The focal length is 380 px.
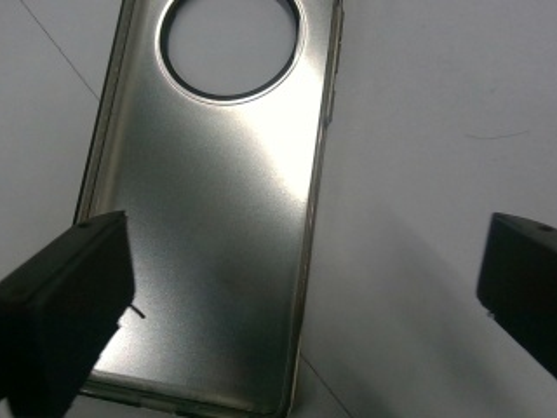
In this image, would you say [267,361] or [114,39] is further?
[114,39]

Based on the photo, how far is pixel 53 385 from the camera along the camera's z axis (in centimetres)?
5.8

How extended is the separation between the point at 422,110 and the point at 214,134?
7.1 centimetres

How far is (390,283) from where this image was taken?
119 mm

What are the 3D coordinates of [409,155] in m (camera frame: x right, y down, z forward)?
(0.044, -0.018, 0.126)

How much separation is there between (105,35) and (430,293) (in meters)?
0.149

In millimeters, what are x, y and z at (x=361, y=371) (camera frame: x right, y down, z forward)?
(25, 49, 115)

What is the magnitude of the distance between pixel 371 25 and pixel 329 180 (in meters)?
0.060

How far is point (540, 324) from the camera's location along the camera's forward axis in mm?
74

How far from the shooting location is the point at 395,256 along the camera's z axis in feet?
0.396

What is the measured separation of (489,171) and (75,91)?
14.9 centimetres

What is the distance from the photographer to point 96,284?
0.236 feet

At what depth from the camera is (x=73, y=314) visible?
64mm

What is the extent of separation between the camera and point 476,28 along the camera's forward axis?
13.3 centimetres

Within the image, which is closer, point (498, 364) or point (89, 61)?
point (498, 364)

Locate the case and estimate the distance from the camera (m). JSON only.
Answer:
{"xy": [206, 235], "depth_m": 0.127}

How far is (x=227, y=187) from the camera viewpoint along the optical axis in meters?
0.129
